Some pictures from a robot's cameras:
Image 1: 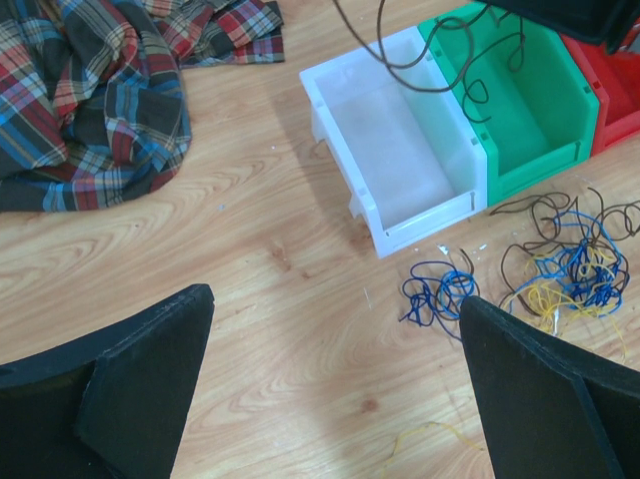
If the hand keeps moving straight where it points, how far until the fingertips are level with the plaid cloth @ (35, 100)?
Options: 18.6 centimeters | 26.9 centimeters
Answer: 26.9 centimeters
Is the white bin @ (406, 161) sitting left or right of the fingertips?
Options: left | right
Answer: right
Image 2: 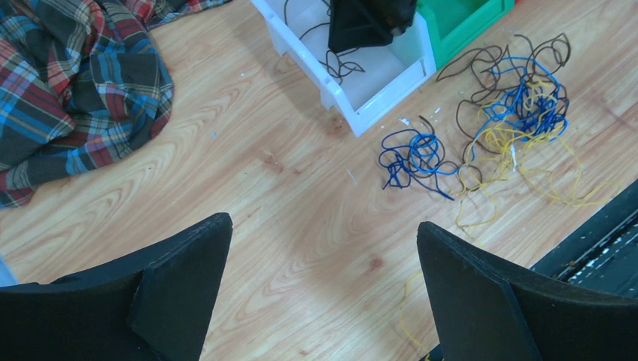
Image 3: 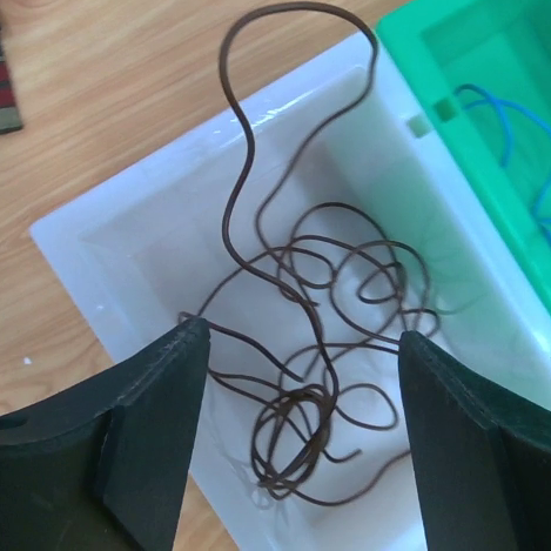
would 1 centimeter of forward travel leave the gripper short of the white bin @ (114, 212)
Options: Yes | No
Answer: Yes
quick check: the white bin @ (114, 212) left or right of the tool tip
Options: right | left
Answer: left
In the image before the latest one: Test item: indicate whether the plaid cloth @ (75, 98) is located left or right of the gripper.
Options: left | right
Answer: left
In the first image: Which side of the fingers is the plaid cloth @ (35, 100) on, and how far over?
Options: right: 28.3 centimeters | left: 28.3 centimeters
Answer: left: 28.3 centimeters
